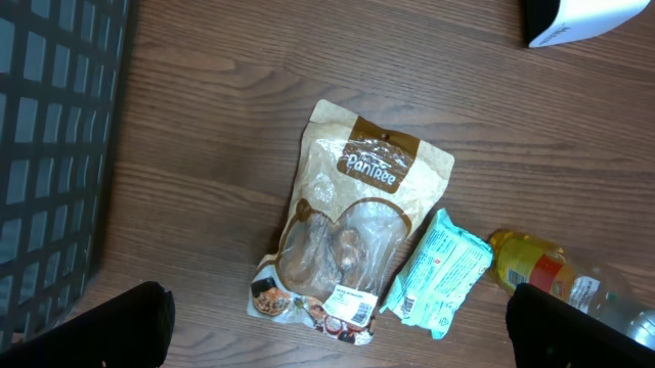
- The brown snack pouch at (374,173): nearer than 130 mm to the end effector's fingertips? (Y/N)
- N
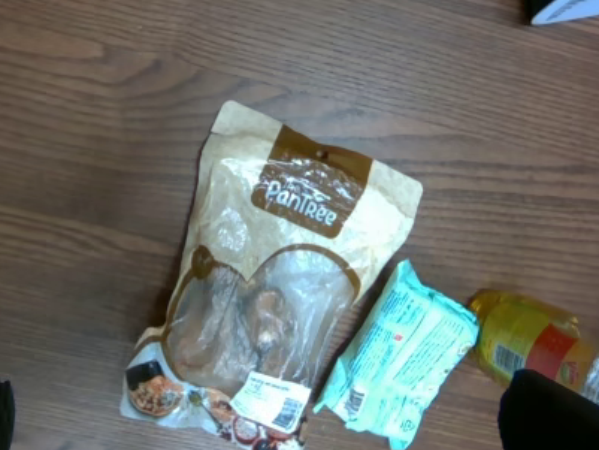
- The teal packet at (414,338): nearer than 100 mm to the end effector's fingertips? (Y/N)
- N
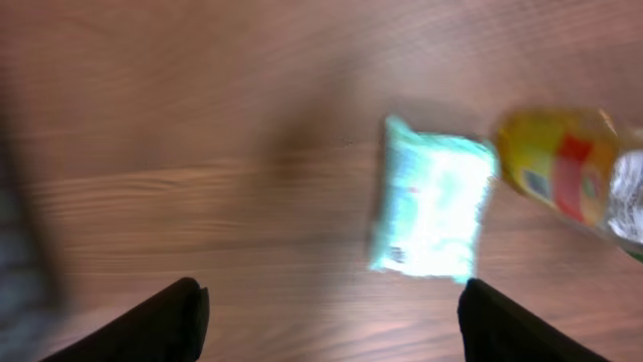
- The teal pouch at (440,165): nearer than 310 mm to the end effector's fingertips? (Y/N)
- Y
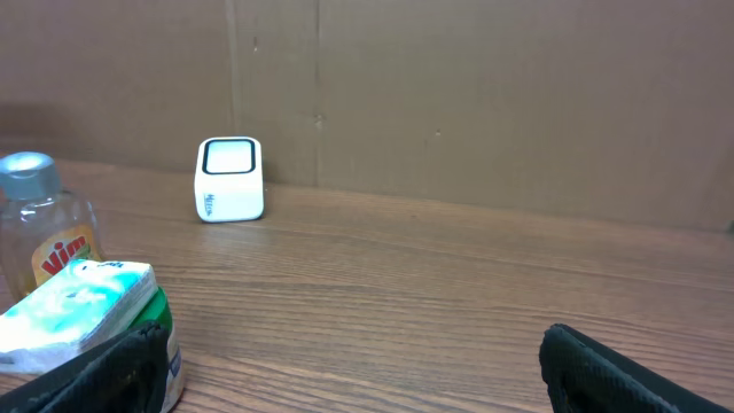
- The green-lidded jar at (156,311): nearer than 100 mm to the end effector's fingertips? (Y/N)
- N
